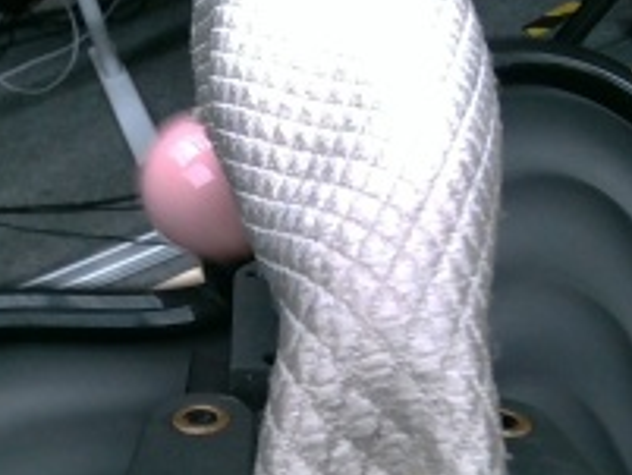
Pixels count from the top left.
Tell me how far into the scene the spot at pixel <139, 127> sits, measured from the camera.
A: 273.4 centimetres
B: 153.5 centimetres
B

Work out how far the spot at pixel <281, 419> is from the camera's viewpoint.
A: 7.0 centimetres
B: 15.1 centimetres
A

In three-dimensional space, how far apart are the spot at pixel <139, 127> and the spot at pixel <281, 419>?
A: 100.7 centimetres
B: 361.3 centimetres
C: 154.1 centimetres
D: 236.0 centimetres
C

Which is at a greater distance from the camera, the spot at pixel <316, 385> or the spot at pixel <143, 114>?
A: the spot at pixel <143, 114>
B: the spot at pixel <316, 385>
A

